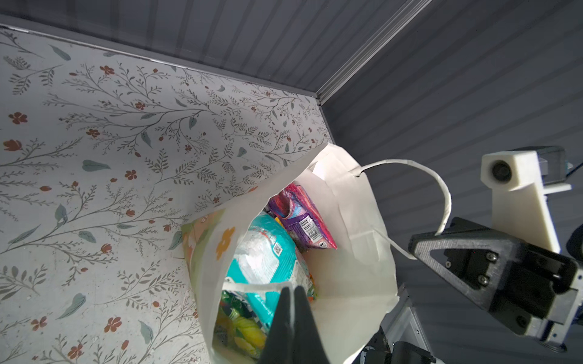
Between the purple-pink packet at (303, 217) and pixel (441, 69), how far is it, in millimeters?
I'd say 600 mm.

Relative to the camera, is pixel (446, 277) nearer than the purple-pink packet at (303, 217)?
yes

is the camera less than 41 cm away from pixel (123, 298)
yes

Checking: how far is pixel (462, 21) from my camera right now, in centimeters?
Around 52.3 cm.

